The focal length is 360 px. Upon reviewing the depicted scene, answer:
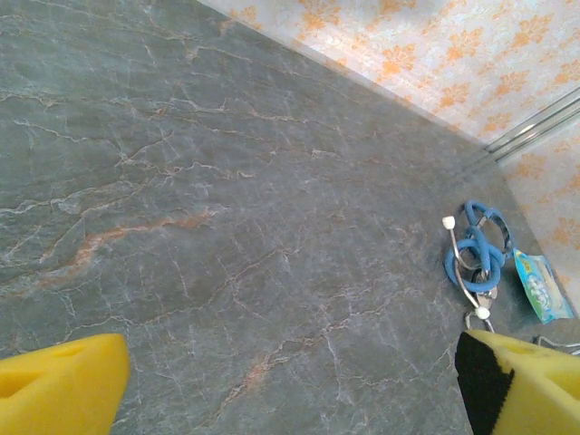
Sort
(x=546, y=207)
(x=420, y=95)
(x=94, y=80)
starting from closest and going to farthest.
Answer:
1. (x=94, y=80)
2. (x=420, y=95)
3. (x=546, y=207)

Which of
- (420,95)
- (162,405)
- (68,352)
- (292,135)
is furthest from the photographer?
(420,95)

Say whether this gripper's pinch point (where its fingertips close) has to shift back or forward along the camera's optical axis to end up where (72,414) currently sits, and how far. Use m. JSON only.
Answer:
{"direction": "back", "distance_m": 0.021}

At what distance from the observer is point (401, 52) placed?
489 millimetres

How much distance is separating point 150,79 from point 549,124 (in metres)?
0.688

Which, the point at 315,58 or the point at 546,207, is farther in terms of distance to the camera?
the point at 546,207

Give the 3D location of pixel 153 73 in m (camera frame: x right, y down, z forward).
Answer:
(-0.100, -0.109, 0.268)

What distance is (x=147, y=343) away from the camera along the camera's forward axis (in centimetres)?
17.8

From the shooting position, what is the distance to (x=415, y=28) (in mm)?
460

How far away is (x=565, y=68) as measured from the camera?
0.562 m

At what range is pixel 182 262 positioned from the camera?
0.210m

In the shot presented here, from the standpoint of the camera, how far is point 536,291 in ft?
1.427

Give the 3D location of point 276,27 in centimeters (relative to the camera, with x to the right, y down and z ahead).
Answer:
(-1.0, -22.9, 42.6)

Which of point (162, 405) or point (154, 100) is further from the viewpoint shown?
point (154, 100)

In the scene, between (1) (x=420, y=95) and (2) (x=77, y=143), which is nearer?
(2) (x=77, y=143)

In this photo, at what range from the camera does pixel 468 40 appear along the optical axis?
48.9cm

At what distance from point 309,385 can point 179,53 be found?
27.3 cm

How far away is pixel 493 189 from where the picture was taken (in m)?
0.581

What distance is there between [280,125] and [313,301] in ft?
0.542

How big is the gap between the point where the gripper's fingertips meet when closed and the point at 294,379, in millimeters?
137

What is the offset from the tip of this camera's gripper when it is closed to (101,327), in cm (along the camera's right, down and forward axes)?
(-9.0, 1.8, 7.6)

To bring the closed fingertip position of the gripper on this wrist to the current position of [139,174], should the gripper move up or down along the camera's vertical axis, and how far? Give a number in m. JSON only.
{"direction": "up", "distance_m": 0.062}

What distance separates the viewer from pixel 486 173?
1.961 feet

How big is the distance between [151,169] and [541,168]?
71.2 centimetres

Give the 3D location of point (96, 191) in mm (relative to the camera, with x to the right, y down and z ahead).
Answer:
(-107, -15, 200)

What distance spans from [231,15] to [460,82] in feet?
1.219

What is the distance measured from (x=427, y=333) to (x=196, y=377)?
21.1 cm
